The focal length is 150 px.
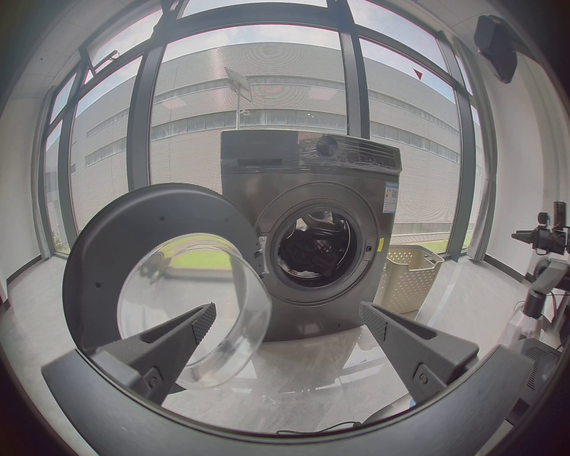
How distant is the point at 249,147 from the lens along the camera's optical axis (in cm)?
38.1

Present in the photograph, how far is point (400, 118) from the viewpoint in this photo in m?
0.854

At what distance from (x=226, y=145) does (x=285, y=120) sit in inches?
27.79

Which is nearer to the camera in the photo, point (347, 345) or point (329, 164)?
point (329, 164)

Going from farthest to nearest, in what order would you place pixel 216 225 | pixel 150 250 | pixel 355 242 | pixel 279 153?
pixel 355 242
pixel 279 153
pixel 216 225
pixel 150 250

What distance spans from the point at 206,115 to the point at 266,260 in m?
1.042

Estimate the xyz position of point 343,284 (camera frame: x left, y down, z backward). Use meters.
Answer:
(-0.235, 0.225, -0.565)

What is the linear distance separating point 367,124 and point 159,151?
141.3cm

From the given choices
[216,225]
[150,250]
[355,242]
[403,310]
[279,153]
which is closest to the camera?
[150,250]

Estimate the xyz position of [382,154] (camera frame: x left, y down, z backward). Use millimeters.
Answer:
(-324, -241, -427)

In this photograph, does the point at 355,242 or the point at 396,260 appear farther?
the point at 396,260

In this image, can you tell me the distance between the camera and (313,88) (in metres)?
0.819

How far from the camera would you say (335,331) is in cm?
64.7

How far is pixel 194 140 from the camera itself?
870 mm

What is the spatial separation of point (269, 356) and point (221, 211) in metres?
0.657

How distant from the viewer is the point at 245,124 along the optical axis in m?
0.865

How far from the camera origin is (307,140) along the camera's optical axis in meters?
0.396

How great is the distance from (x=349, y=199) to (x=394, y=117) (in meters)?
1.046

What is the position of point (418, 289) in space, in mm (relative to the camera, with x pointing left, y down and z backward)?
(-750, 346, -657)

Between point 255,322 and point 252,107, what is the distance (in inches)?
44.73

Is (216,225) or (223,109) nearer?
(216,225)

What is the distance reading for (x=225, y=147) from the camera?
0.373 meters

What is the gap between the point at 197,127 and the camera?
0.846 m
